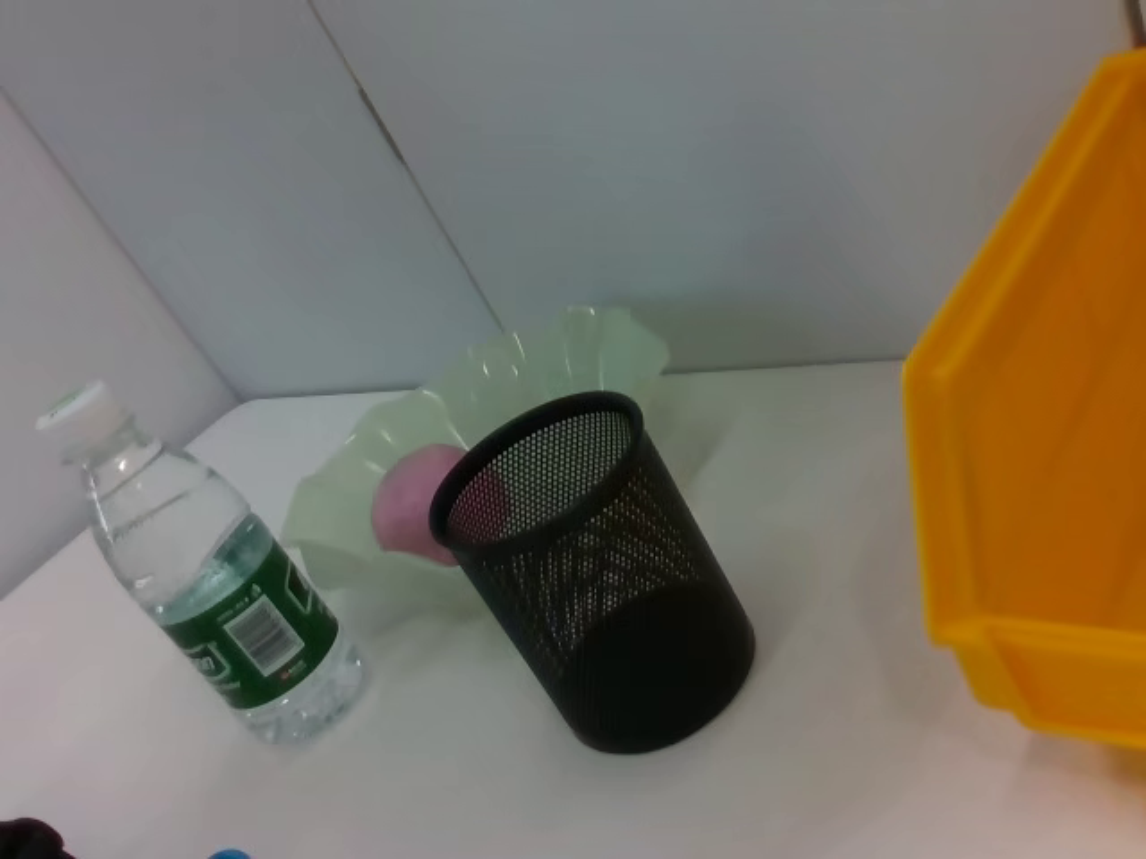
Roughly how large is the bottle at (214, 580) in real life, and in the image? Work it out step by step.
Actual size ≈ 17.8 cm
Opposite edges: (66, 399), (330, 722)
Size in the image = √((330 − 66)² + (722 − 399)²) = 417 px
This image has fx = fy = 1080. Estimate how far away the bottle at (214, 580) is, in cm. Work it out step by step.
Depth = focal length × actual size / size in the image = 1080 × 17.8 / 417 = 46.1 cm
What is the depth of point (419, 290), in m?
0.708
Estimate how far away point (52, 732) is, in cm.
61.3
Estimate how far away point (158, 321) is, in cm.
94.2
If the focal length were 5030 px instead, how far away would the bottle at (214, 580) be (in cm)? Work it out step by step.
Depth = focal length × actual size / size in the image = 5030 × 17.8 / 417 = 214.7 cm
